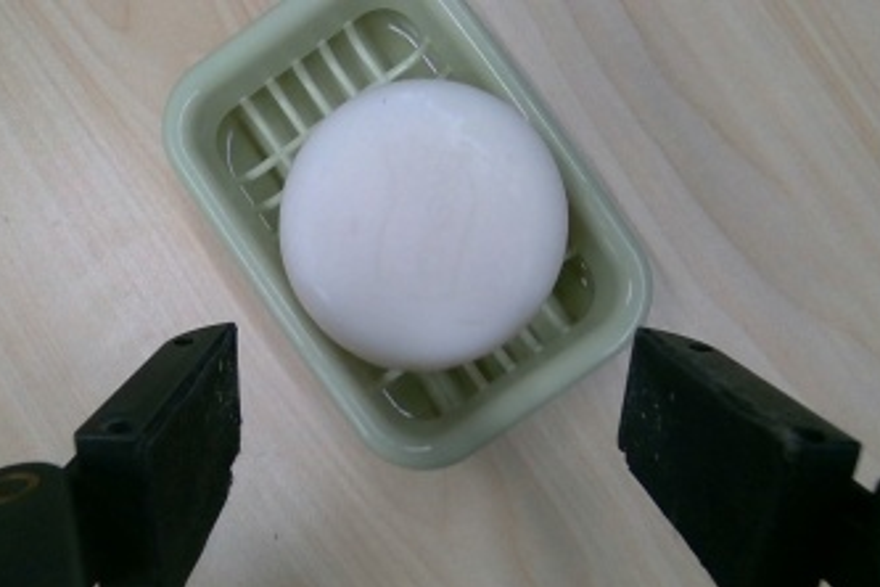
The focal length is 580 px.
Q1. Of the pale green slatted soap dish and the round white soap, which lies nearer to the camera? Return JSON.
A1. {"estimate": "round white soap"}

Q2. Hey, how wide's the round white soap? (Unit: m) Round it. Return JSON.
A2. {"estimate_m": 0.06}

